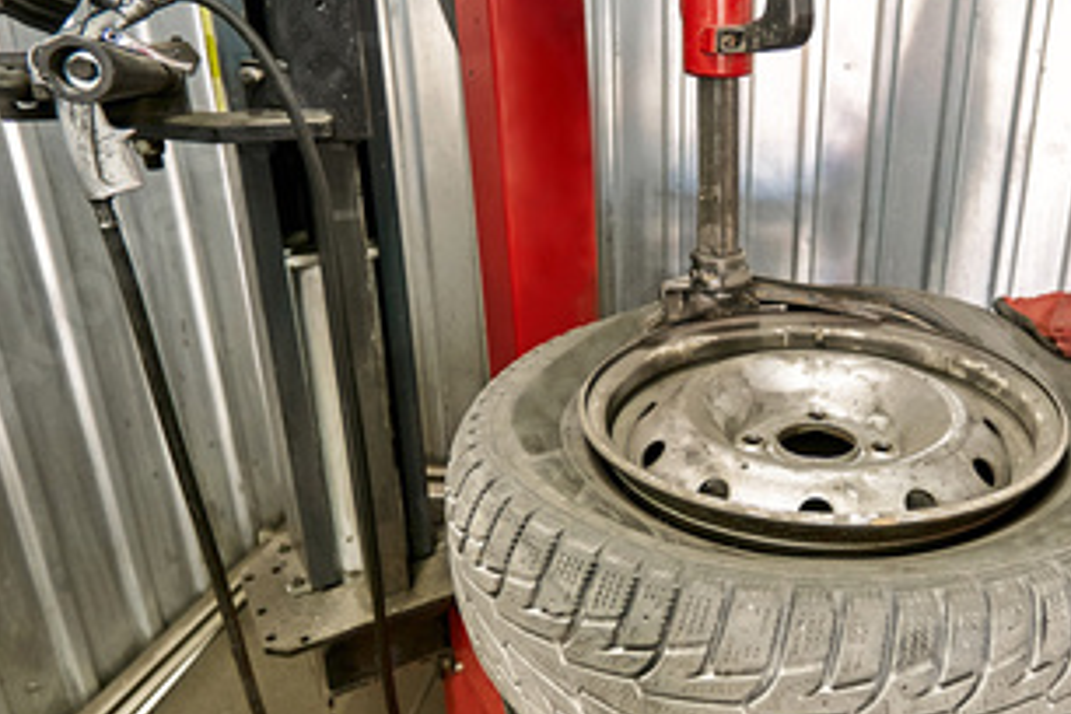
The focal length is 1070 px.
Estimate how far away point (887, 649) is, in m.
0.808
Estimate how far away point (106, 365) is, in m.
1.656
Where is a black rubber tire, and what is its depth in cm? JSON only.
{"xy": [827, 631], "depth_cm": 81.3}
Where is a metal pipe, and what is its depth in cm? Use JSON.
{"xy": [719, 173], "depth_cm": 118.8}
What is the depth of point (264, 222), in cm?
119.0
